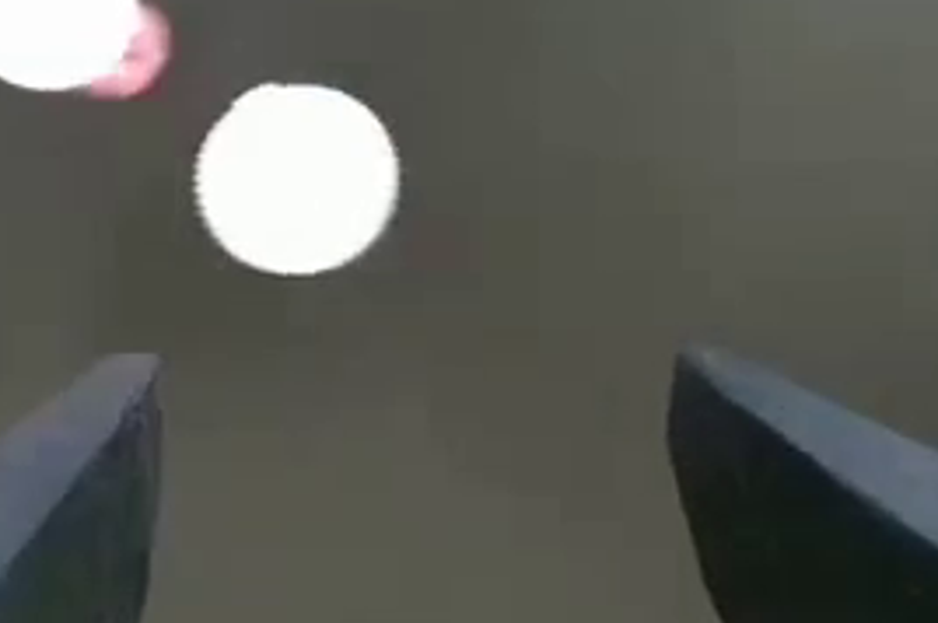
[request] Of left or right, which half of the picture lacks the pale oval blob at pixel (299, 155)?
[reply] right
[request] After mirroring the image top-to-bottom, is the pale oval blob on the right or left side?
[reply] left
